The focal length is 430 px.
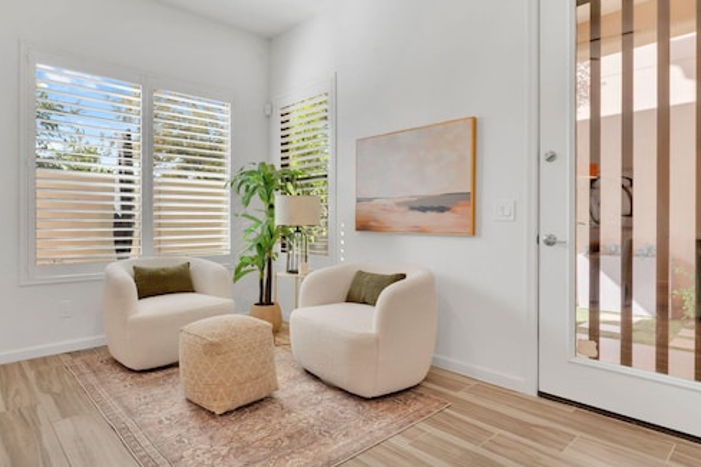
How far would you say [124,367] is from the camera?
3.01m

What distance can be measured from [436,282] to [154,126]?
2893 mm

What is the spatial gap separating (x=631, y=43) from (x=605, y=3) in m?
0.28

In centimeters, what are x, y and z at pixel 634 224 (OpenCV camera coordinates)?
(153, -5, 247)

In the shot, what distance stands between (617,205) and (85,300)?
3913 mm

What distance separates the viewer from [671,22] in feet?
7.67

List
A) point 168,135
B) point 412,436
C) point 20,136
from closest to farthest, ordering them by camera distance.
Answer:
point 412,436, point 20,136, point 168,135

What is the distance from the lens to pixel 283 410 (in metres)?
2.40

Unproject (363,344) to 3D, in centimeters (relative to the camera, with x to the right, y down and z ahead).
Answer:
(6, 65, 250)

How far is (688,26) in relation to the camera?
2.29m

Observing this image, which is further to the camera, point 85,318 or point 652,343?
point 85,318

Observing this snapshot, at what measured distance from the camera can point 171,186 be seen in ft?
13.1

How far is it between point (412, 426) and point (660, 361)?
1328mm

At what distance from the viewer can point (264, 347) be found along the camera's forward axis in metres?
2.49

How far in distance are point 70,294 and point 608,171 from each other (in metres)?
3.95

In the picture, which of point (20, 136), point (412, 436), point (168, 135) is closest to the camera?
point (412, 436)

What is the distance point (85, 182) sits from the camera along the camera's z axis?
135 inches

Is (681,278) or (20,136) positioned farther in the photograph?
(20,136)

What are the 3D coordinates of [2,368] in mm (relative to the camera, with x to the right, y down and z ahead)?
(-2550, 991, 2913)

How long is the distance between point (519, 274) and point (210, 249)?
2.93 m

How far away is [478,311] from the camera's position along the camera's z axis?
3026mm

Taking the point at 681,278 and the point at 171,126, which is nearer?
the point at 681,278

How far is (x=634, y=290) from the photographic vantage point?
97.5 inches
